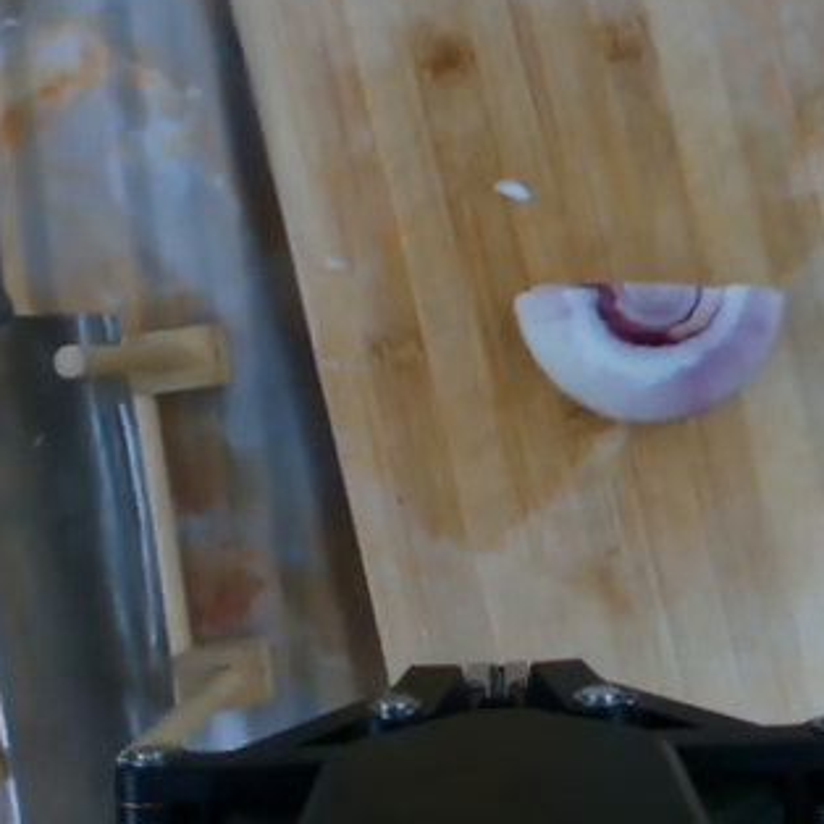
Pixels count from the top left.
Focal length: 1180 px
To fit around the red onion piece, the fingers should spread 45 mm.
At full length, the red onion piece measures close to 77 mm.
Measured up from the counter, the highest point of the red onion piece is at 47 mm.
